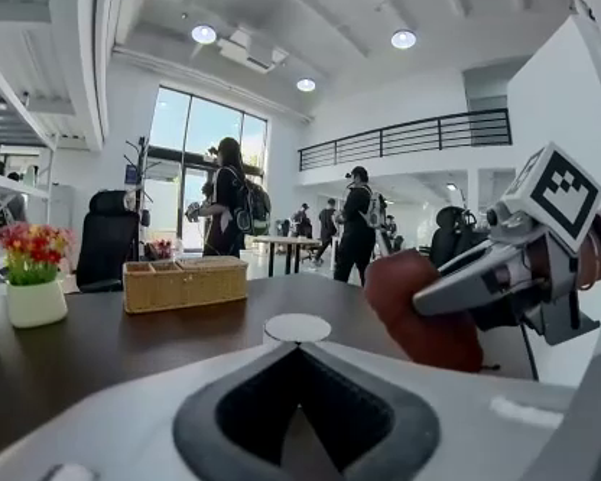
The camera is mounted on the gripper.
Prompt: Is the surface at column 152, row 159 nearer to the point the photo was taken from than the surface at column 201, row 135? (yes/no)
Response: Yes.

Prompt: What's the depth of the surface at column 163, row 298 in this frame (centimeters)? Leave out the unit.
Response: 44

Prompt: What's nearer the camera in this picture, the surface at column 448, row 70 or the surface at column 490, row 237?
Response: surface at column 490, row 237

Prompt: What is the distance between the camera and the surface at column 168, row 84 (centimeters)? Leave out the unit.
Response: 471

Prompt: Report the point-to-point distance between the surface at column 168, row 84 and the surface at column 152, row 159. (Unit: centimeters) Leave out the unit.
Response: 228

